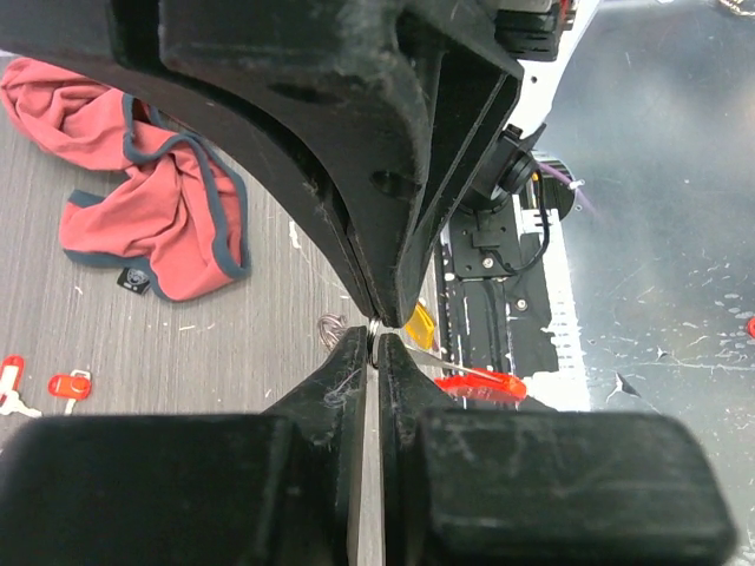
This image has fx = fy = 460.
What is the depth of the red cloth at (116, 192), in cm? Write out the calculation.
True span ≈ 17.1 cm
Edge pixels: (88, 261), (149, 116)
Span in pixels = √((149 − 88)² + (261 − 116)²) = 157 px
Depth = focal length × true span ÷ span in pixels = 460 × 17.1 ÷ 157 = 50.1 cm
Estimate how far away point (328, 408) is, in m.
0.083
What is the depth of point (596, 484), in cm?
3.2
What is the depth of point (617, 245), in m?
0.480
